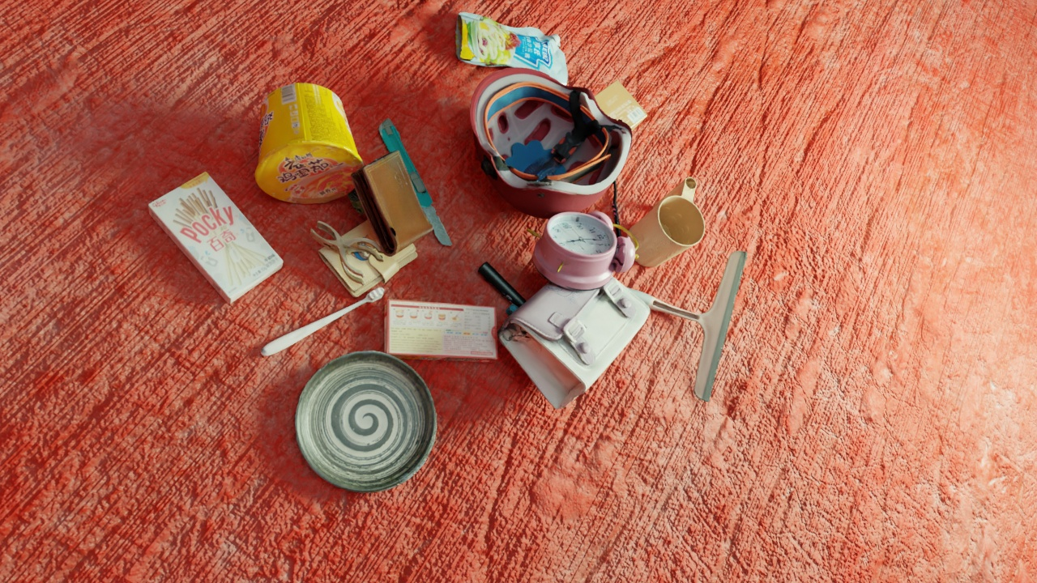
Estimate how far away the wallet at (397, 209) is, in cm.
98.7
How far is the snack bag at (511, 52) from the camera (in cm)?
121.8
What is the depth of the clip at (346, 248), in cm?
98.8
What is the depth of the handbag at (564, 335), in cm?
104.5
